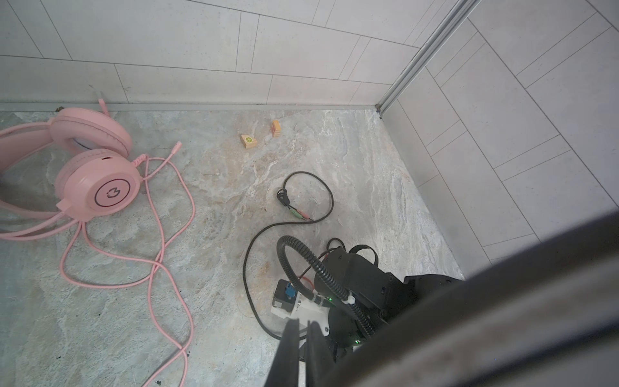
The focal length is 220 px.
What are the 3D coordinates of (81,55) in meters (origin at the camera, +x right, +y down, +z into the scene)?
(-0.393, -0.255, 0.391)

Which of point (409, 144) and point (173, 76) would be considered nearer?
point (173, 76)

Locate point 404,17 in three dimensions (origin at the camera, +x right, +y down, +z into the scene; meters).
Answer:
(0.269, -0.450, 0.552)

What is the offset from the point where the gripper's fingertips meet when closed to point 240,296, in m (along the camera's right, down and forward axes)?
(-0.109, 0.107, 0.312)

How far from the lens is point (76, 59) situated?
393 millimetres

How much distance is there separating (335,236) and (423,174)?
45.0cm

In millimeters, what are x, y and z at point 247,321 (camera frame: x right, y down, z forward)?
(-94, 196, 395)

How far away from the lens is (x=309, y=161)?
1.939 feet

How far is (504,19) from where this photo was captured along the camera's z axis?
516mm

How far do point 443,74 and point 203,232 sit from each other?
77.7cm

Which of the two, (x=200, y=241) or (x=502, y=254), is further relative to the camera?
(x=502, y=254)

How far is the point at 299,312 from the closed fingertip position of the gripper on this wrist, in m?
0.23

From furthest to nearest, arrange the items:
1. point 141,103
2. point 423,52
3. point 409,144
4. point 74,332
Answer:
point 409,144 > point 423,52 > point 141,103 > point 74,332

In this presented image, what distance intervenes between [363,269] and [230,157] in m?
0.40

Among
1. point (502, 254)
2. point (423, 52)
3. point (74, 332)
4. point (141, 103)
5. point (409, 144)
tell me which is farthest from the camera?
point (409, 144)

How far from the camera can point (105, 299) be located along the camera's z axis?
33.8 centimetres

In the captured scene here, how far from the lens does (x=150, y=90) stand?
1.604 ft

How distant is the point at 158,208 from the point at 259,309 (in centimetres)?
26.3

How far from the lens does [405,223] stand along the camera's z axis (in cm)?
62.9

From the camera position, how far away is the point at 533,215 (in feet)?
1.75

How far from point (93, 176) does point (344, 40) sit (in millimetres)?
593

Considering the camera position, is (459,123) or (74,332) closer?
(74,332)

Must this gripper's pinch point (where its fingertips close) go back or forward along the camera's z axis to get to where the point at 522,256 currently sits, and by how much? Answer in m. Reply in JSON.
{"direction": "back", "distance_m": 0.053}

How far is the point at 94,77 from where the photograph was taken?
16.82 inches

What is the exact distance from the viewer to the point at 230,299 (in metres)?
0.40

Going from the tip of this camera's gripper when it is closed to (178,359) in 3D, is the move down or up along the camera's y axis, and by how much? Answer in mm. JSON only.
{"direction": "down", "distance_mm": 175}

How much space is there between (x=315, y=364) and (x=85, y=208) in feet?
1.35
